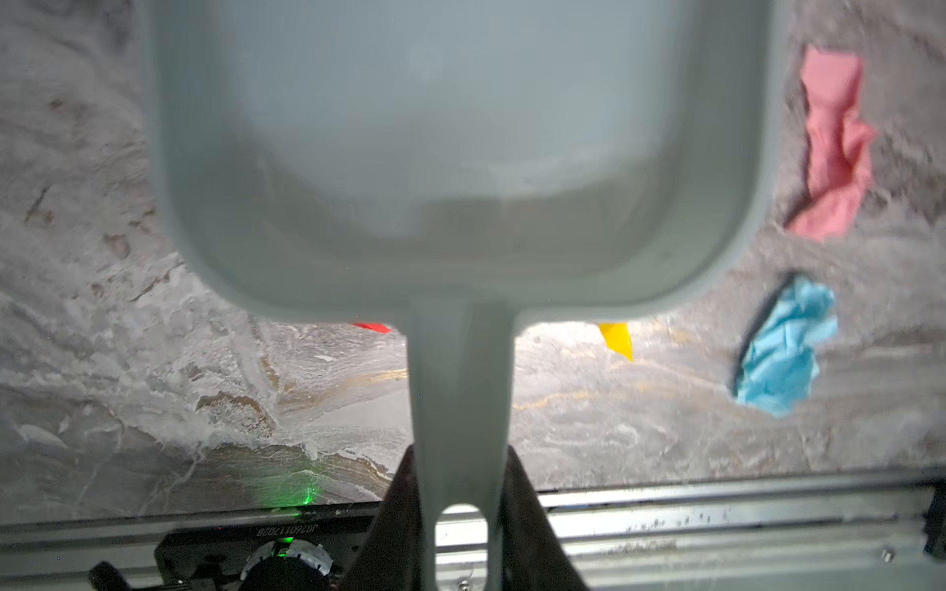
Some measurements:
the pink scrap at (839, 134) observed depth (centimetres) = 19.4
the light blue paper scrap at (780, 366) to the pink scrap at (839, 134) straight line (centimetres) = 13.7
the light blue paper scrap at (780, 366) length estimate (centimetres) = 8.7
